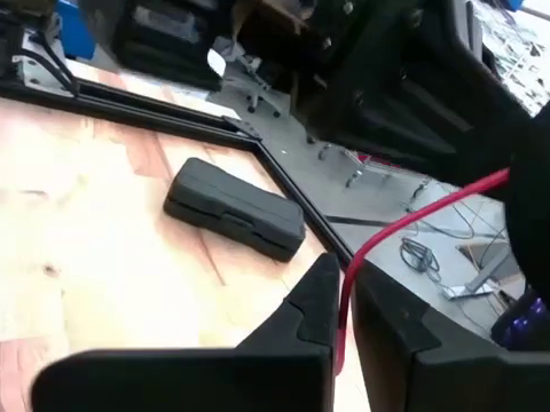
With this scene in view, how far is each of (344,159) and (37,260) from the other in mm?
3363

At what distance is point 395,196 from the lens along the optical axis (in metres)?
3.475

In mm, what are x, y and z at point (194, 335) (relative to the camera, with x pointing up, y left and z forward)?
(-103, 63, 301)

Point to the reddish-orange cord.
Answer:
(342,300)

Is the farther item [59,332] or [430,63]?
[59,332]

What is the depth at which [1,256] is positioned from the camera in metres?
0.286

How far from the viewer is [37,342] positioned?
0.810 feet

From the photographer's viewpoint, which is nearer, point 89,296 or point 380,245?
point 89,296

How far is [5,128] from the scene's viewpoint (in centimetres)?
40.6

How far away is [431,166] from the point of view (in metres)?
0.109

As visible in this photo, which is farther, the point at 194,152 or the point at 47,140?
the point at 194,152

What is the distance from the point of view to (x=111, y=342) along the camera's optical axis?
0.268 metres

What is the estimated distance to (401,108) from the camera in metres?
0.111

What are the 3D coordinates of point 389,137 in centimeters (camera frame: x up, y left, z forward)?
(2.1, -3.5, 11.1)

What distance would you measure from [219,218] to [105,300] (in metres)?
0.150

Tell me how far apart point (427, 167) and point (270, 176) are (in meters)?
0.508

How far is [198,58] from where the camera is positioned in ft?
0.297

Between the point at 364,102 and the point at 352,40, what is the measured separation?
1.7 centimetres
